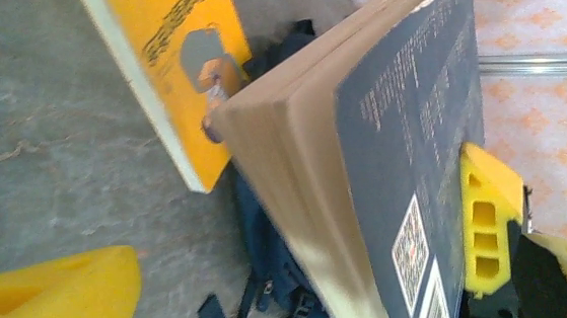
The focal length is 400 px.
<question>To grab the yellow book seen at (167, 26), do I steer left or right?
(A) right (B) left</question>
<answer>B</answer>
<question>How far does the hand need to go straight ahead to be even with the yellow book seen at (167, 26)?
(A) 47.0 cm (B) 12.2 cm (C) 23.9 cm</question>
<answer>C</answer>
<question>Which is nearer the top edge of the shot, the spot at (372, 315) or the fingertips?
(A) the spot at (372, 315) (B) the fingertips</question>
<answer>B</answer>
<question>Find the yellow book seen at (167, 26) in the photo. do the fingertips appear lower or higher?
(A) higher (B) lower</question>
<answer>B</answer>
